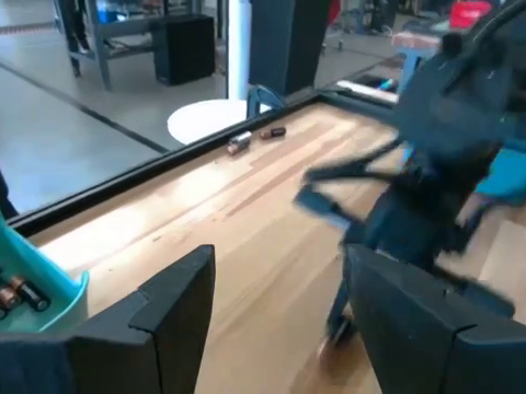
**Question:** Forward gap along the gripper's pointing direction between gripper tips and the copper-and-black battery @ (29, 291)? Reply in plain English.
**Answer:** Approx. 17.3 centimeters.

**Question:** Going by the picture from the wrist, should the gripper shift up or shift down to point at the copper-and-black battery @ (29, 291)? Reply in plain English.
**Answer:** That's a move down.

